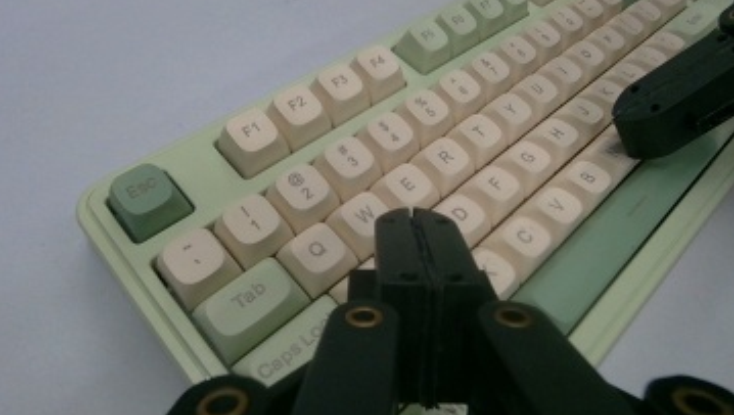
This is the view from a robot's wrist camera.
camera range to the spot at pixel 209,338	11.5 centimeters
viewer distance to the spot at pixel 43,60	21.4 centimeters
sensor-to-keyboard at 340,88 distance	16.0 centimeters
more distant of the spot at pixel 473,84 / the spot at pixel 281,232	the spot at pixel 473,84
the spot at pixel 121,305 range from camera	14.6 centimeters
farther target (the spot at pixel 58,1, the spot at pixel 54,142)	the spot at pixel 58,1
the spot at pixel 473,84 / the keyboard at 340,88 distance	5.2 centimeters
line length the spot at pixel 43,60 to the spot at pixel 209,338	18.5 centimeters
